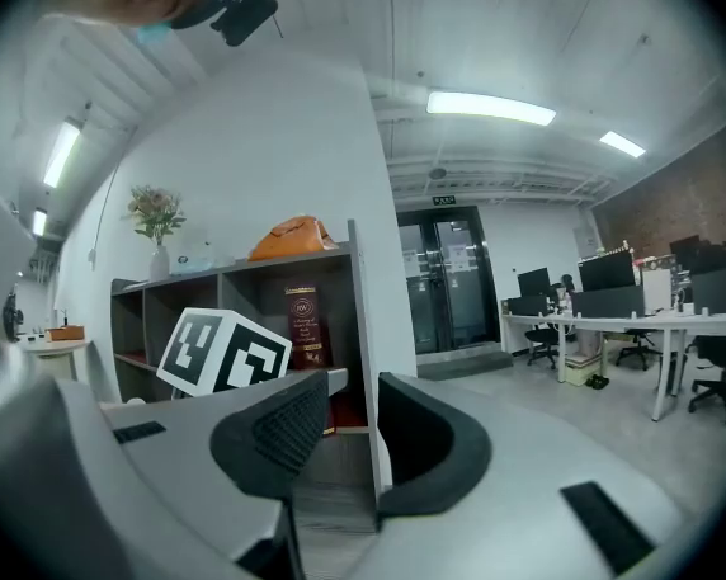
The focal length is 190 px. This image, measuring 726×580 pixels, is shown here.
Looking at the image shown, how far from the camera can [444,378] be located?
2.582m

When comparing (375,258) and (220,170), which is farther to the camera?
(220,170)

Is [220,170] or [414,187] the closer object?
[220,170]

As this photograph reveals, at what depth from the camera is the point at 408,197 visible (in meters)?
2.768

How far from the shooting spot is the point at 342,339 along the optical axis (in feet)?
1.329

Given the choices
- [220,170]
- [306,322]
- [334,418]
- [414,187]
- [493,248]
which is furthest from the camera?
[493,248]

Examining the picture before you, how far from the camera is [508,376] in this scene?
86.36 inches

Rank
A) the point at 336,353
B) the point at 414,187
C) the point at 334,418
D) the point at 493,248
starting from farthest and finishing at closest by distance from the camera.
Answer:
1. the point at 493,248
2. the point at 414,187
3. the point at 336,353
4. the point at 334,418

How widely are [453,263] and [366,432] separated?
3.381 metres

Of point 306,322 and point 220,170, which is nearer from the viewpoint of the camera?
point 306,322

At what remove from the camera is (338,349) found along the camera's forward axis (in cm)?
40.4

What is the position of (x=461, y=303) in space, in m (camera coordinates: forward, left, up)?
(3.103, -1.683, -0.249)

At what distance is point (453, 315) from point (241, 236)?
10.788ft

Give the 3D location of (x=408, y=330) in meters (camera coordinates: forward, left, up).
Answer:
(0.397, -0.095, -0.086)

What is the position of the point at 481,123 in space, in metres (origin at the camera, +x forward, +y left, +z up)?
(1.464, -1.303, 1.760)

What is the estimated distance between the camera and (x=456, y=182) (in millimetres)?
2600

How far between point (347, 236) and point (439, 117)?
199.6cm

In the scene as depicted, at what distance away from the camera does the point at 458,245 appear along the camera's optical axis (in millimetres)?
3186

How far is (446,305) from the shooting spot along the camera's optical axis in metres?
3.116

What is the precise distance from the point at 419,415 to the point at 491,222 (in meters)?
3.996

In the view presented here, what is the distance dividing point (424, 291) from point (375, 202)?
9.634 ft

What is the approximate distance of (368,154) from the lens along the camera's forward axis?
443 mm

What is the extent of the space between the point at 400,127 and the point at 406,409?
2251 mm
